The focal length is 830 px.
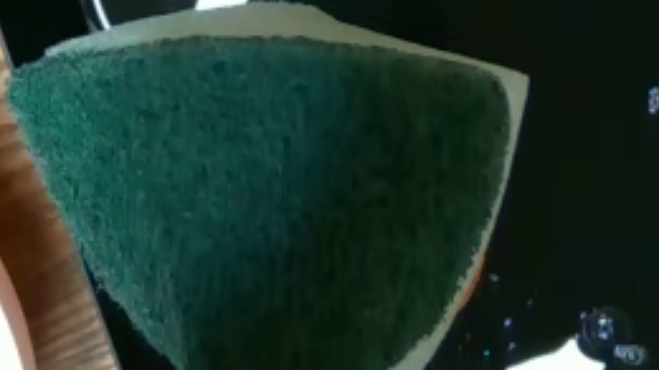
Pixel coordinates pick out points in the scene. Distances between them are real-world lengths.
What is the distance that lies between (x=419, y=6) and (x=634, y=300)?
0.101m

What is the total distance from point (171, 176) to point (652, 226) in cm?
18.7

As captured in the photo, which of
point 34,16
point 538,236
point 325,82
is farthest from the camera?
point 538,236

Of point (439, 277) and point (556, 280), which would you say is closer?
point (439, 277)

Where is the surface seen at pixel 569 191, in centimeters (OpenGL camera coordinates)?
(6.4, -0.1, -22.7)

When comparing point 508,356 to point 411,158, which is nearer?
point 411,158

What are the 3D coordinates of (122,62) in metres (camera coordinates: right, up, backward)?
(-0.019, 0.011, -0.073)

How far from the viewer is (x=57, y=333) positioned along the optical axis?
251mm

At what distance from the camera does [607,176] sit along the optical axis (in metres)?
0.226

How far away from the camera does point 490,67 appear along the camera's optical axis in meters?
0.217

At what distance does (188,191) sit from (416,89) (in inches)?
0.85

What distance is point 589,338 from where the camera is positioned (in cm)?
24.1

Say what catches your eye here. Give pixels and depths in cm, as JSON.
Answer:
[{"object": "black tray", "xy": [601, 51], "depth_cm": 21.6}, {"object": "green sponge", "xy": [267, 242], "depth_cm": 7.2}]

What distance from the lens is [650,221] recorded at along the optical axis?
22.9cm

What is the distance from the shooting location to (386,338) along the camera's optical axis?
75 mm

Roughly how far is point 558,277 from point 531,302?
11 millimetres

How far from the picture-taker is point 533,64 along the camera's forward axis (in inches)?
8.55

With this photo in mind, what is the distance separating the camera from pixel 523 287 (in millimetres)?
236
